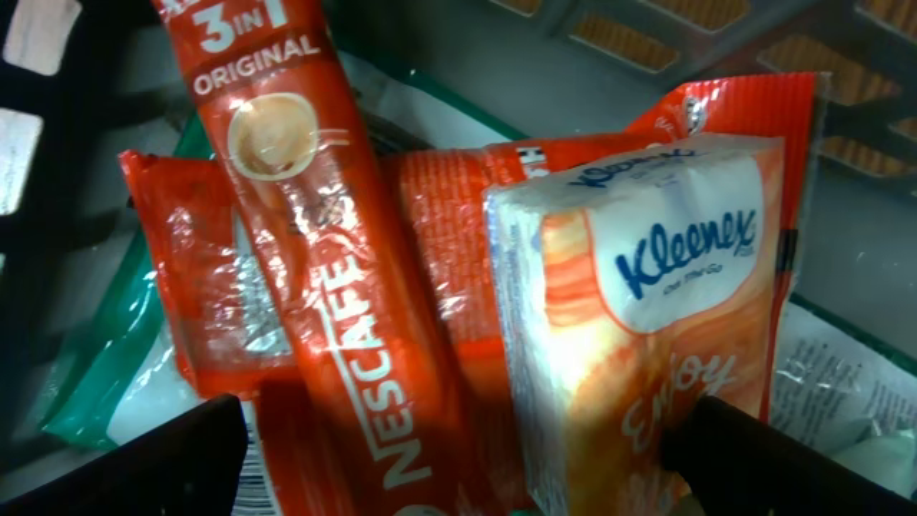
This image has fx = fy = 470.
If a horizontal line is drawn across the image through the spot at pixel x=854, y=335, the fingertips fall below it.
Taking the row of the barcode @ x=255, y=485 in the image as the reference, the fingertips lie above it.
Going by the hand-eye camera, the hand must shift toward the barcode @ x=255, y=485 down.
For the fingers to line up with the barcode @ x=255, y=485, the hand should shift 48 millimeters to the left.
